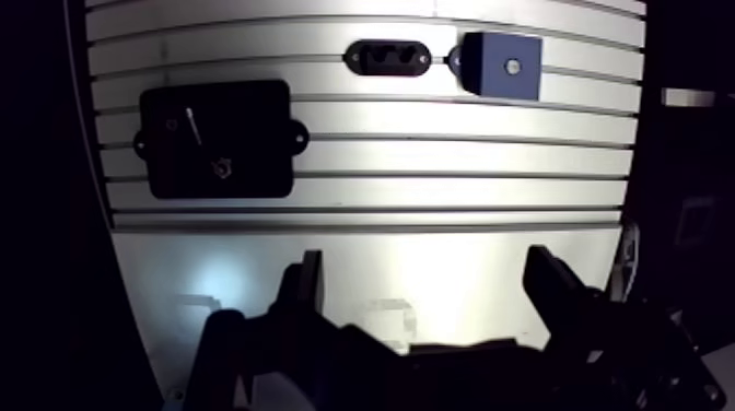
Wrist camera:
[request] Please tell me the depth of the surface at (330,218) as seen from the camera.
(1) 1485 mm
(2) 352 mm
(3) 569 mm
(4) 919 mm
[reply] 3
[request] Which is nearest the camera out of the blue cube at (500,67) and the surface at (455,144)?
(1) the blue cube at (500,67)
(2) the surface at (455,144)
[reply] 1
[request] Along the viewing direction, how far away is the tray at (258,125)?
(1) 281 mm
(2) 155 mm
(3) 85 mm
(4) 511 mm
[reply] 4
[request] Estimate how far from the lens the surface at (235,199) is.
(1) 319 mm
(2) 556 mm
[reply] 2
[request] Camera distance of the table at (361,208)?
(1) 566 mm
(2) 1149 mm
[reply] 1
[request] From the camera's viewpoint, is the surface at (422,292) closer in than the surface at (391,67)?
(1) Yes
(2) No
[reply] 2
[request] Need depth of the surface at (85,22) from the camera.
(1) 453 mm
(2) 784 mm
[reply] 1
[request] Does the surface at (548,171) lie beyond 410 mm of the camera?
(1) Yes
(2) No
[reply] 1
